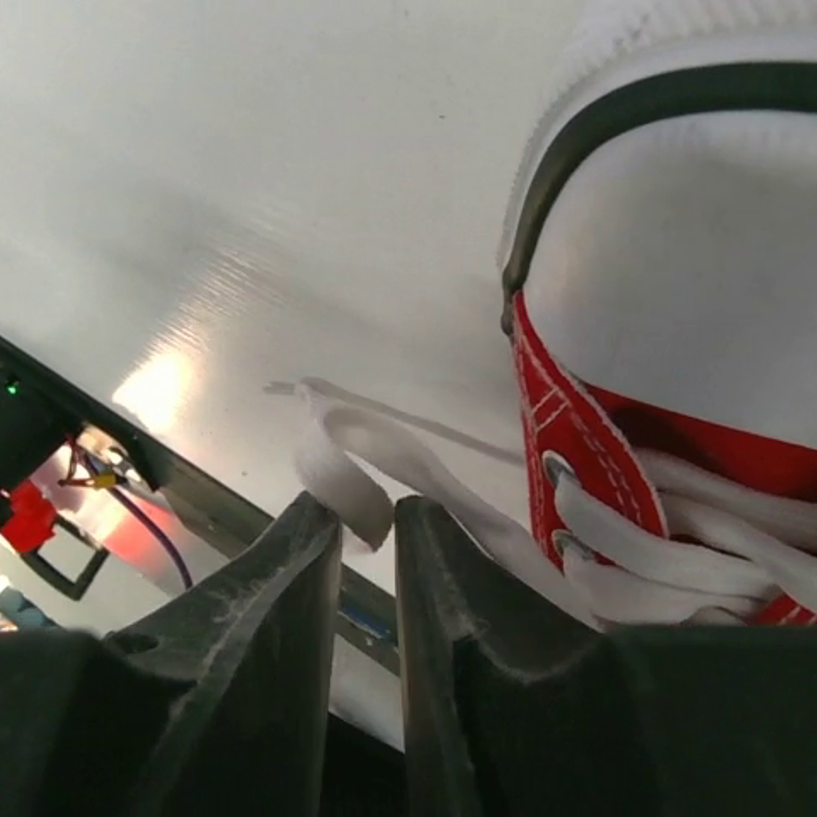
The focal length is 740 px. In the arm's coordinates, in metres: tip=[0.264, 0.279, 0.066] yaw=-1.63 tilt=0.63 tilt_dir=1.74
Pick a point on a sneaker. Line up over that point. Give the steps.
Sneaker: pixel (802, 256)
Spot straight below the gripper: (487, 343)
Gap right in the picture ~ 0.043 m
Gap up in the picture ~ 0.092 m
Picture right, in the arm's axes = (cos(yaw), sin(yaw)) = (cos(-1.63), sin(-1.63)) = (-0.059, -0.998)
Picture up, in the arm's axes = (-sin(yaw), cos(yaw)) = (0.998, -0.059)
Move = gap right * picture right + gap up * picture up = 0.043 * (-0.059, -0.998) + 0.092 * (0.998, -0.059) = (0.089, -0.048) m
Goal = tip + move = (0.264, 0.279) + (0.089, -0.048) = (0.353, 0.231) m
Length of the move = sqrt(0.089**2 + (-0.048)**2) = 0.101 m
Lined up to begin with (within 0.02 m)? 0.101 >= 0.02, so no
